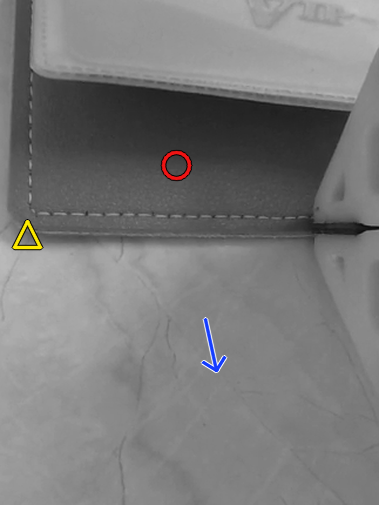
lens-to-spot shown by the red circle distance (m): 0.088
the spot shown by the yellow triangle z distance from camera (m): 0.077
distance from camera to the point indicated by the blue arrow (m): 0.079
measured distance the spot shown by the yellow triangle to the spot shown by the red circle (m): 0.031
